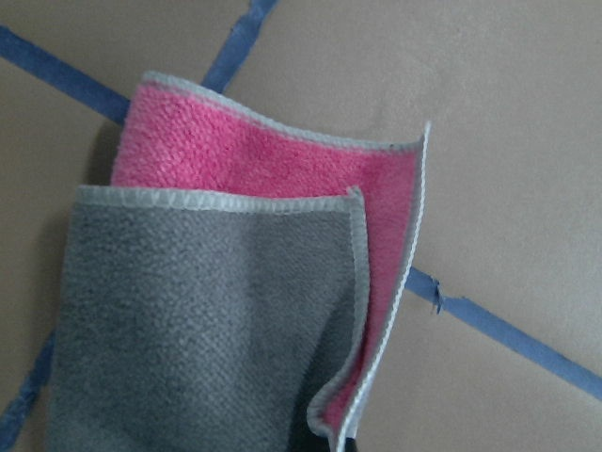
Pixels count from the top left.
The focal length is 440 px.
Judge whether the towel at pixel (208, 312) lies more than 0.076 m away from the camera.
Yes
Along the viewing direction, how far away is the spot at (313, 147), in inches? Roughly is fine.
Close to 7 in.
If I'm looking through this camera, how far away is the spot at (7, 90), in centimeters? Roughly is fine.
Maybe 16 cm.
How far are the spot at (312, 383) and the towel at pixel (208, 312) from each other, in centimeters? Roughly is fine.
Best guess: 4 cm.
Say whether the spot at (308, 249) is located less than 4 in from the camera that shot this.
No
